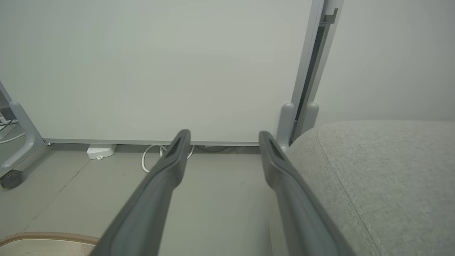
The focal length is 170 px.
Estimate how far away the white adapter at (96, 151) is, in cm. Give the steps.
Real size ≈ 10.3 cm
Endpoints: (86, 151), (114, 151)
Apparent size = 114 - 86 = 28 px
Depth = focal length * real size / apparent size = 170 * 10.3 / 28 = 62.5 cm
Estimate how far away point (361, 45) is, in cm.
44.7
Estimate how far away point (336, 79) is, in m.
0.503
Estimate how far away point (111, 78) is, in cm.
51.6
